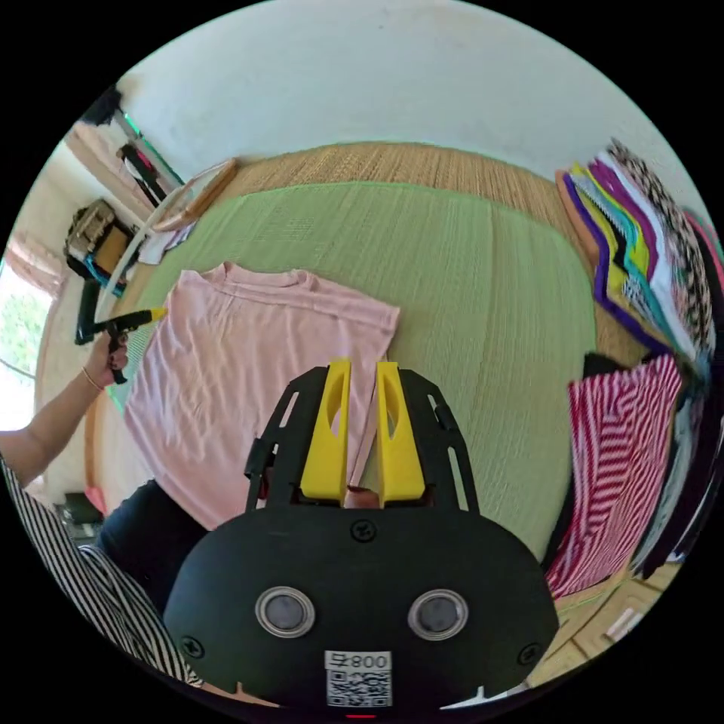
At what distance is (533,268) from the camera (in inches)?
10.07

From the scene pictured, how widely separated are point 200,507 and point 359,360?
35.9 centimetres

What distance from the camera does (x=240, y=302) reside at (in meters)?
0.330

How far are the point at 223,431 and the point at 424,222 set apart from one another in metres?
0.474

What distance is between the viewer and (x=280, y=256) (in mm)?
344

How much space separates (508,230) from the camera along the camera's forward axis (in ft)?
0.910

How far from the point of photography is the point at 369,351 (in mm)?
261

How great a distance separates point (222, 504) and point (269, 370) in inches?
8.85

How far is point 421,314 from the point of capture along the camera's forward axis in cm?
27.1

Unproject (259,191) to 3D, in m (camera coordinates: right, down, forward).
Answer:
(-0.296, -0.500, 0.431)

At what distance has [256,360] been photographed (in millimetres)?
291

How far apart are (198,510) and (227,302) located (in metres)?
0.374

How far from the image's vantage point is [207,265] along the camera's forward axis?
38.8cm

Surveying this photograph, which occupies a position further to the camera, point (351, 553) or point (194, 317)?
point (194, 317)

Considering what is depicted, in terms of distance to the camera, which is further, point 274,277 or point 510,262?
point 274,277

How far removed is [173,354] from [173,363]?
19 millimetres

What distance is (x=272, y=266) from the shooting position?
13.42 inches

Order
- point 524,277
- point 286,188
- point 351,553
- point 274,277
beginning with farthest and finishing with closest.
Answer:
point 286,188 → point 274,277 → point 524,277 → point 351,553

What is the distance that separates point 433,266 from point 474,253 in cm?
7.7

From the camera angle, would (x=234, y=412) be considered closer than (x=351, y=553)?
No

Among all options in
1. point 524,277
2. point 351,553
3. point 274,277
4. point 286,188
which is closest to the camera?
point 351,553

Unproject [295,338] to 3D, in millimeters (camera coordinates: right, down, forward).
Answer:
(-96, -42, 288)

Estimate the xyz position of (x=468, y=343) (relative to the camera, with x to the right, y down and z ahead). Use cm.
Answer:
(13.5, -3.2, 25.0)
